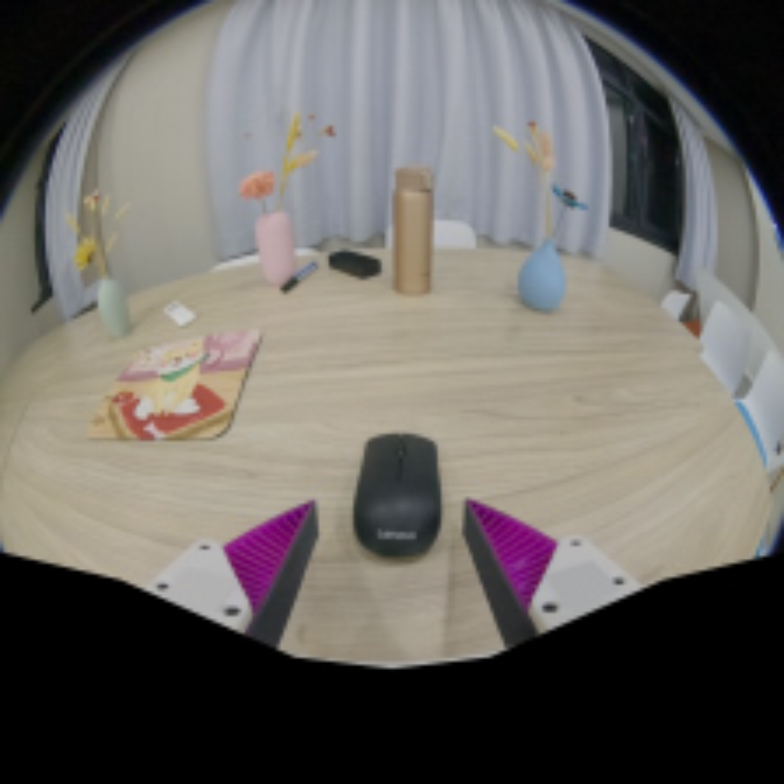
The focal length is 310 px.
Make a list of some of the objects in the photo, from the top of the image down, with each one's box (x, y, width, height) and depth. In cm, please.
1. brown bottle: [392, 168, 42, 126]; 38.0 cm
2. pink vase: [256, 210, 42, 77]; 47.4 cm
3. white chair: [385, 220, 91, 28]; 105.5 cm
4. blue vase: [518, 238, 49, 74]; 42.2 cm
5. small white card: [164, 301, 32, 25]; 47.1 cm
6. cartoon mouse pad: [88, 329, 174, 112]; 31.0 cm
7. black computer mouse: [354, 434, 87, 122]; 18.2 cm

